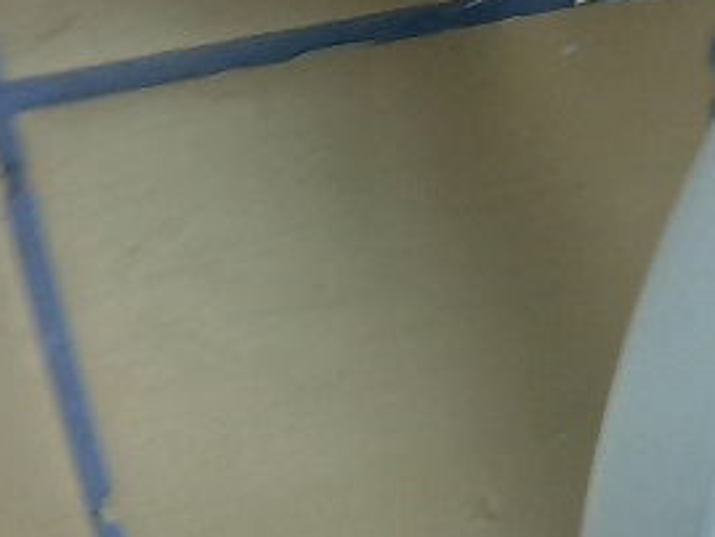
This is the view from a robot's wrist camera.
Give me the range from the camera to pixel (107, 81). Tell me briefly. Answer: Pixel (107, 81) is at a depth of 39.8 centimeters.
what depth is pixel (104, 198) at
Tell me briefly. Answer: The distance between the lens and pixel (104, 198) is 41.3 centimeters.
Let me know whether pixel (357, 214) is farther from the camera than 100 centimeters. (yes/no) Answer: no
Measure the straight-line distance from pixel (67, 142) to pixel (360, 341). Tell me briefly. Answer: The real-world distance between pixel (67, 142) and pixel (360, 341) is approximately 12.2 centimeters.
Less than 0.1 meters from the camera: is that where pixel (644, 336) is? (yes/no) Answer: no
